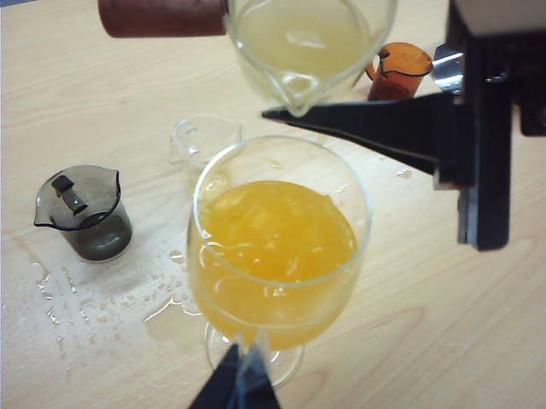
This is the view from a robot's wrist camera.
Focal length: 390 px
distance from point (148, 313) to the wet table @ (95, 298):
4.5 centimetres
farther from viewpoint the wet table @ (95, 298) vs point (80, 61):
Point (80, 61)
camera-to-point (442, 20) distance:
58.3 centimetres
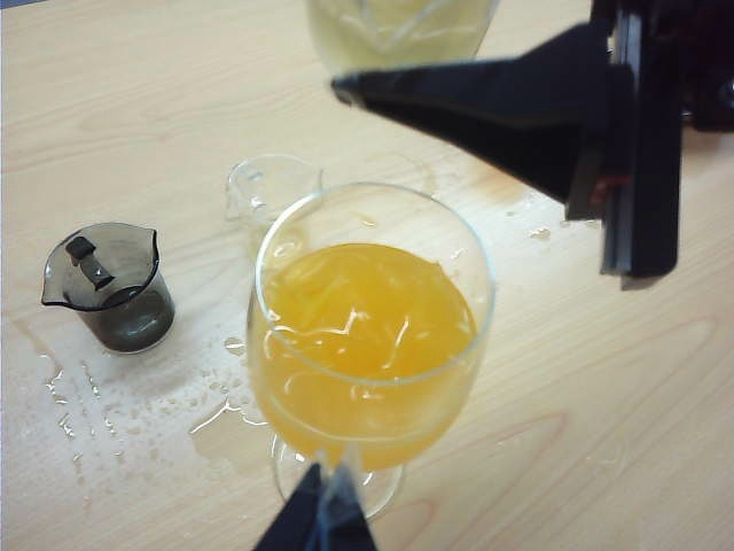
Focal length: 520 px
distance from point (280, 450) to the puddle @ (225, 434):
3.4 centimetres
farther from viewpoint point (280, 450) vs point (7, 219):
Point (7, 219)
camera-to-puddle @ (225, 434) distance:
30.7 centimetres
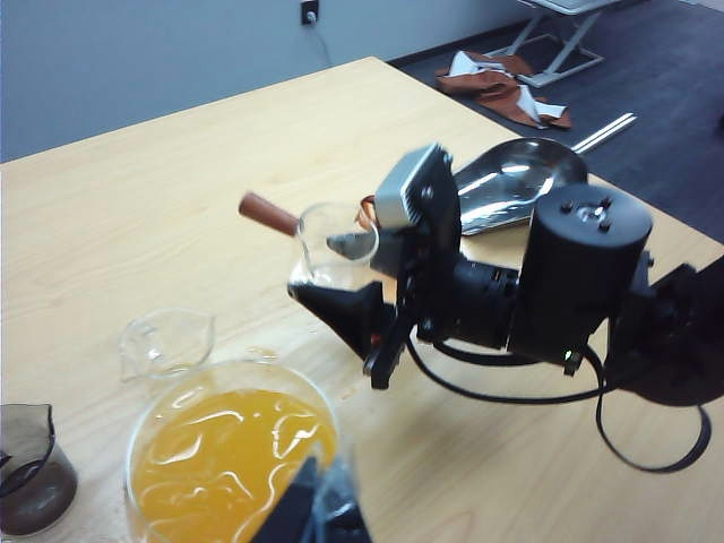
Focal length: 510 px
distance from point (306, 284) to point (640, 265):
20.8 centimetres
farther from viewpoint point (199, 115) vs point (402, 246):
Point (199, 115)
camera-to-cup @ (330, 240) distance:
34.6 centimetres
